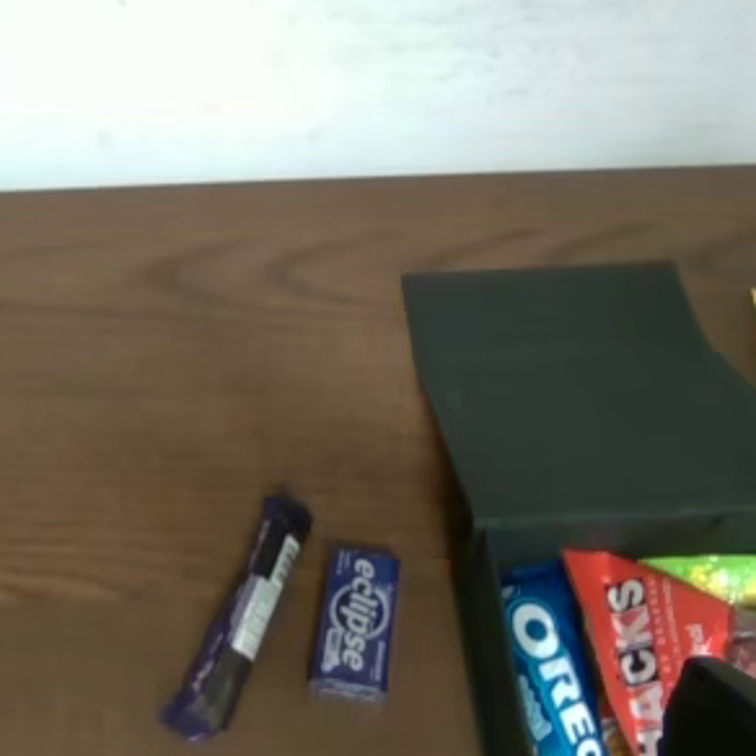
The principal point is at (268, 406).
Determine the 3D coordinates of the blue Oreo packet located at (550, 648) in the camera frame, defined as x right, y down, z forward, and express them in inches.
[5.5, 4.8, 16.4]
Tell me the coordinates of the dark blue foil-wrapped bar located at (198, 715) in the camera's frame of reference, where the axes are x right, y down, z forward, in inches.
[-1.4, 6.2, 16.7]
